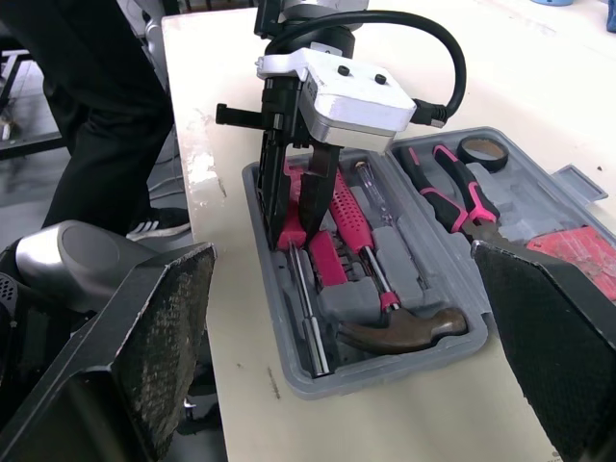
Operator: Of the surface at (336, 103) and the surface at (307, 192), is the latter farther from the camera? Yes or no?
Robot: yes
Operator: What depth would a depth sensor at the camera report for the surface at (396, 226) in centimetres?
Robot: 27.7
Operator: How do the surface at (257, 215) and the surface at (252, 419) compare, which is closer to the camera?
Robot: surface at (252, 419)
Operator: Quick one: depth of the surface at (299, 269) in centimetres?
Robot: 24.6
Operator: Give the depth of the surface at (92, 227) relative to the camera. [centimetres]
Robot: 38.7
